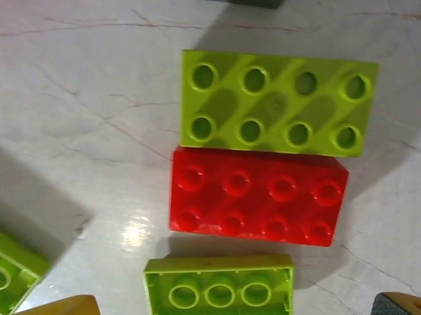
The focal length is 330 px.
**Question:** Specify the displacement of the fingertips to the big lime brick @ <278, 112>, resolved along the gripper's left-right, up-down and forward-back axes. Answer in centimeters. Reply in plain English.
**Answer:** To get to the big lime brick @ <278, 112>: 1.4 cm right, 4.8 cm up and 3.9 cm forward.

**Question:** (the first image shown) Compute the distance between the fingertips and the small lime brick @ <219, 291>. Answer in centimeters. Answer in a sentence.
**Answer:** That's about 5.4 cm.

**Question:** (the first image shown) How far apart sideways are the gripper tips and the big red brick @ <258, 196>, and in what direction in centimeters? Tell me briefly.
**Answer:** For the big red brick @ <258, 196>: 0.8 cm right.

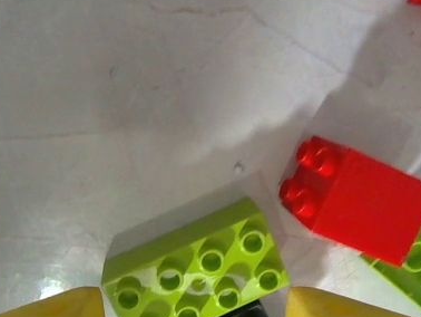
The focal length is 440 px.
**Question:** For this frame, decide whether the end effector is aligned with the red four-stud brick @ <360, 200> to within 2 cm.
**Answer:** No

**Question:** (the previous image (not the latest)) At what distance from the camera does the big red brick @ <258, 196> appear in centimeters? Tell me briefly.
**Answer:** Depth: 11.7 cm.

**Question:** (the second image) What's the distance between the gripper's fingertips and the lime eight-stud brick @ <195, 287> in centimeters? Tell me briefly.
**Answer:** Around 6.7 cm, I'd say.

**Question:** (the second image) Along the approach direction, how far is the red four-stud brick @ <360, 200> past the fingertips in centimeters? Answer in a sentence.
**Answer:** I'd say 5.7 cm.

